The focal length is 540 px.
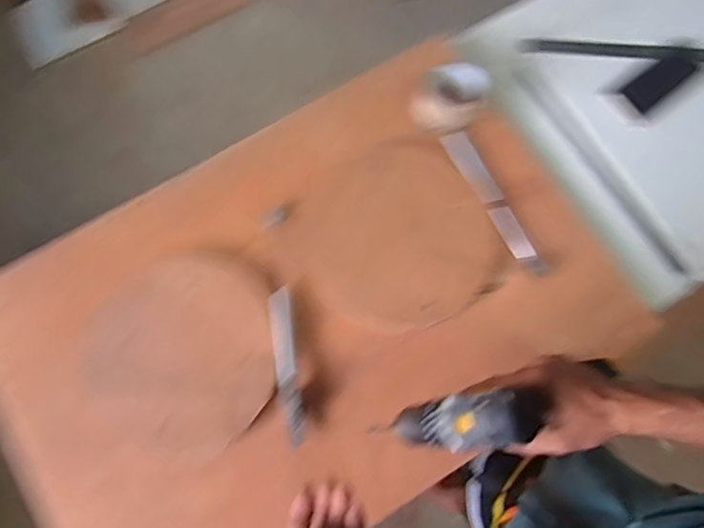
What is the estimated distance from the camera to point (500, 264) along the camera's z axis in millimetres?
737

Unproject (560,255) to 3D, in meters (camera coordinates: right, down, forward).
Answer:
(0.288, -0.011, 0.740)

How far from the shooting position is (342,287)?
2.333ft

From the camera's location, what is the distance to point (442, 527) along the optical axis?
1200 millimetres

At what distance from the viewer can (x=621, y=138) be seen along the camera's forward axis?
832mm

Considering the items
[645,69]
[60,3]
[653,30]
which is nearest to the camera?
[645,69]

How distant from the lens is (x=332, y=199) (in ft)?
2.49

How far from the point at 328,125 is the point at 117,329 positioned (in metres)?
0.41

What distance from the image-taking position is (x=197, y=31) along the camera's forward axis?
57.24 inches

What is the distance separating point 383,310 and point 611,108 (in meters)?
0.48

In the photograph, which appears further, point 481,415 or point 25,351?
point 25,351

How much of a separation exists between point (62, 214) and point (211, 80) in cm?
59.2

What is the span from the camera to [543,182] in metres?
0.77

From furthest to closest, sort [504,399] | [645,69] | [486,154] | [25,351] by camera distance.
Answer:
[645,69]
[486,154]
[25,351]
[504,399]

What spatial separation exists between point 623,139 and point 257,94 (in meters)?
1.01

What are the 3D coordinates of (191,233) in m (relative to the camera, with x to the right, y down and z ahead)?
(-0.218, -0.041, 0.726)

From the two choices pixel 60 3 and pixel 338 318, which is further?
pixel 60 3

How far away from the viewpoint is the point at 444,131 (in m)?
0.76

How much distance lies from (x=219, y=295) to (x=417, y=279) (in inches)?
10.44

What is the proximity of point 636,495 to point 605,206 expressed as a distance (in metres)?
0.44

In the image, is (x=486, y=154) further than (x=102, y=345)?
Yes

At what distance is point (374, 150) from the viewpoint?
773 mm

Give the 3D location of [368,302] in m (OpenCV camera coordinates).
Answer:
(0.022, 0.051, 0.708)
